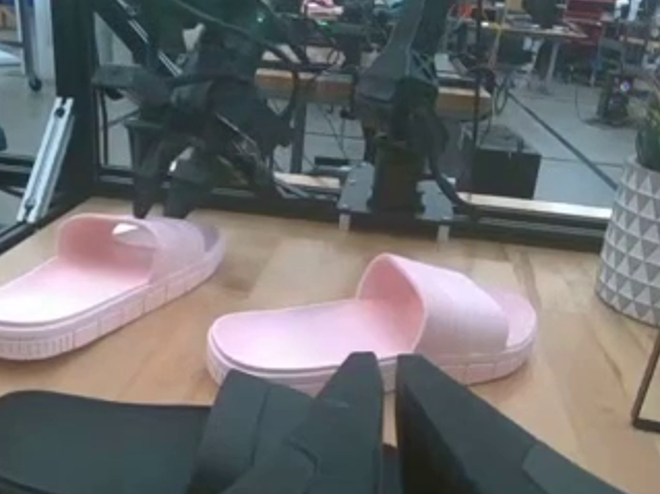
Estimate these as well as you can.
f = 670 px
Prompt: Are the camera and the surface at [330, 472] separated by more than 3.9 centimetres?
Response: yep

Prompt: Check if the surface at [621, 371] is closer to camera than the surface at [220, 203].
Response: yep

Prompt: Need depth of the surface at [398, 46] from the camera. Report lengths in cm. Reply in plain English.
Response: Relative to the camera, the surface at [398, 46] sits at a depth of 68.0 centimetres.

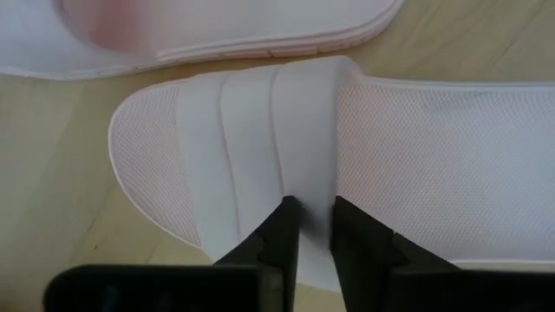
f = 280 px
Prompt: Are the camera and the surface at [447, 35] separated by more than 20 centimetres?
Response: nope

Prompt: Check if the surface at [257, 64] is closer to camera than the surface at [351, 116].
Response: nope

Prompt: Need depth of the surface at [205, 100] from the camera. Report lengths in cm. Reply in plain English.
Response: Relative to the camera, the surface at [205, 100] sits at a depth of 12.2 centimetres.

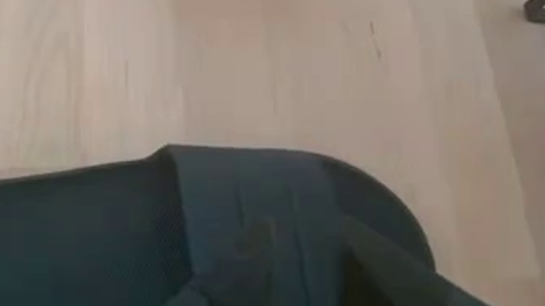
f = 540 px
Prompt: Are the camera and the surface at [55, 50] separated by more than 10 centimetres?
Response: yep

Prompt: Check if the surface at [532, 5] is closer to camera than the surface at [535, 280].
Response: nope

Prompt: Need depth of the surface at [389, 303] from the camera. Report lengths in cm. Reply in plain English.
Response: Relative to the camera, the surface at [389, 303] sits at a depth of 7.8 centimetres.

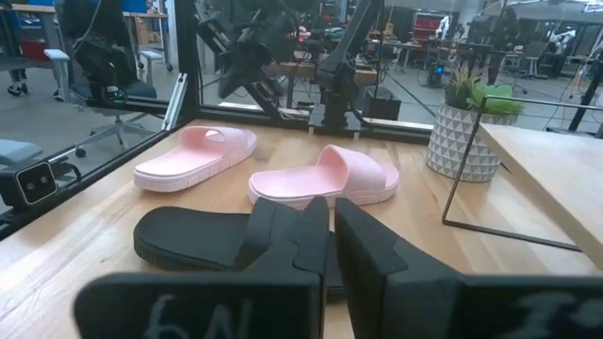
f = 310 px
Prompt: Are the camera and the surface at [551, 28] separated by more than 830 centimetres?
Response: nope

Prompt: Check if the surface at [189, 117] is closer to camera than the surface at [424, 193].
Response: nope

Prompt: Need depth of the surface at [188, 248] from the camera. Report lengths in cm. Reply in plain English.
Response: Relative to the camera, the surface at [188, 248] sits at a depth of 29.8 centimetres.

